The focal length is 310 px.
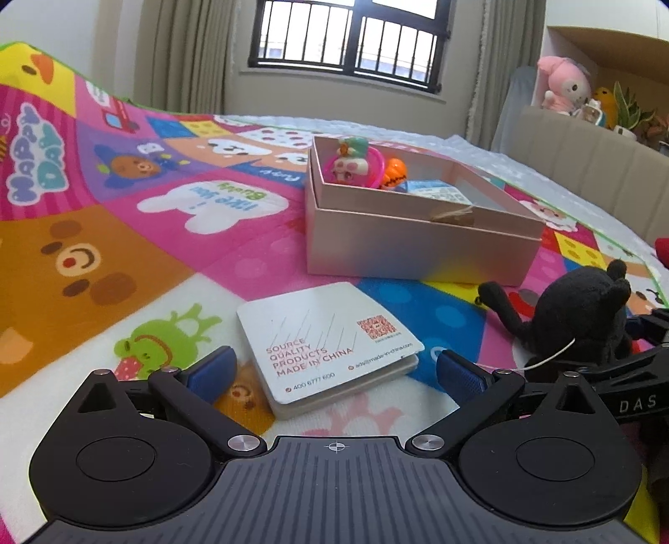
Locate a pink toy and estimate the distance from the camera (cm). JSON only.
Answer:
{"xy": [353, 165], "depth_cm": 30.2}

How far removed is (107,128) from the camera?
336 mm

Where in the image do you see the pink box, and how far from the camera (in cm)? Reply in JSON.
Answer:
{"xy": [418, 247], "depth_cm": 21.0}

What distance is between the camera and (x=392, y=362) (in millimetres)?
138

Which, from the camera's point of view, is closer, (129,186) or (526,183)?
(129,186)

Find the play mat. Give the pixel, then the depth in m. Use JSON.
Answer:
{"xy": [125, 234], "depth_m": 0.223}

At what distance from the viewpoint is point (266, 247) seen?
0.234m

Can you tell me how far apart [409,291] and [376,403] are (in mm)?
100

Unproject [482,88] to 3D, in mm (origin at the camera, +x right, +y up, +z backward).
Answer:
(987, 1285, -1679)

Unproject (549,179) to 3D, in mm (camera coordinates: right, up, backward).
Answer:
(844, 392, -995)

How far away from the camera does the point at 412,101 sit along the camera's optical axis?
1.824m

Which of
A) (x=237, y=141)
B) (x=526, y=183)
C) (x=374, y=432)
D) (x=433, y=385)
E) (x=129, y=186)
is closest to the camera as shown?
(x=374, y=432)

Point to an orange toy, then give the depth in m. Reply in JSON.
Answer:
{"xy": [395, 172], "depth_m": 0.337}

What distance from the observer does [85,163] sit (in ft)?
0.927

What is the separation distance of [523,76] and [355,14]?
46.21 inches

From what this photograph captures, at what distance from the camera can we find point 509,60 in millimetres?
1552

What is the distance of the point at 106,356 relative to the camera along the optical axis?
126 mm

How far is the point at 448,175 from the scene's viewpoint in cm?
36.6

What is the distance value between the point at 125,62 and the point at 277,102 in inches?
39.26

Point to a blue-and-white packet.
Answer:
(439, 193)

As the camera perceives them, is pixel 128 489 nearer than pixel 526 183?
Yes

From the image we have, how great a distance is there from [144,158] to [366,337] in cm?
42.1

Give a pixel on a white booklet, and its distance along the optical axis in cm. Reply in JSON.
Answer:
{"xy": [330, 343], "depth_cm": 14.8}
